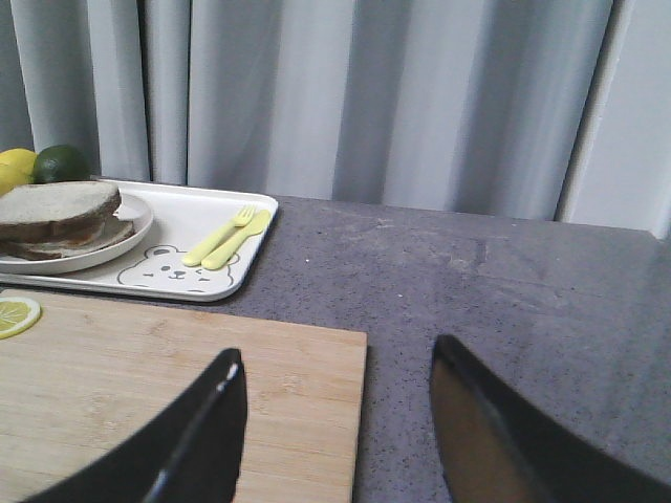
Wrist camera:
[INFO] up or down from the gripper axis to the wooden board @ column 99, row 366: Down
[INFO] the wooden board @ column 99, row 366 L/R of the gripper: Left
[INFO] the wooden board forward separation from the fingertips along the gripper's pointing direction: 22.7 cm
